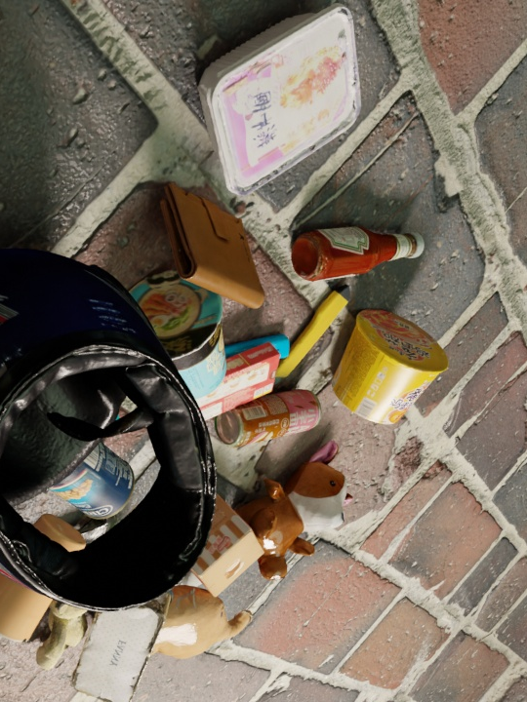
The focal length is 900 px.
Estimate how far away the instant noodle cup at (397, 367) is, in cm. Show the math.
Endpoints: (416, 325), (344, 405)
Real span ≈ 14.8 cm
Apparent span = √((416 − 344)² + (405 − 325)²) = 108 px
Distance from the camera = focal length × real span / apparent span = 900 × 14.8 / 108 = 123.3 cm
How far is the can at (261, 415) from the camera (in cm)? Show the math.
Endpoints: (215, 430), (319, 403)
Real span ≈ 14.0 cm
Apparent span = √((319 − 215)² + (430 − 403)²) = 107 px
Distance from the camera = focal length × real span / apparent span = 900 × 14.0 / 107 = 117.8 cm
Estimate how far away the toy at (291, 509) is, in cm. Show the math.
Endpoints: (235, 509), (337, 450)
Real span ≈ 17.3 cm
Apparent span = √((337 − 235)² + (509 − 450)²) = 118 px
Distance from the camera = focal length × real span / apparent span = 900 × 17.3 / 118 = 131.9 cm
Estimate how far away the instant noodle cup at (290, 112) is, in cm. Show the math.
Endpoints: (209, 135), (356, 47)
Real span ≈ 16.7 cm
Apparent span = √((356 − 209)² + (135 − 47)²) = 171 px
Distance from the camera = focal length × real span / apparent span = 900 × 16.7 / 171 = 87.9 cm
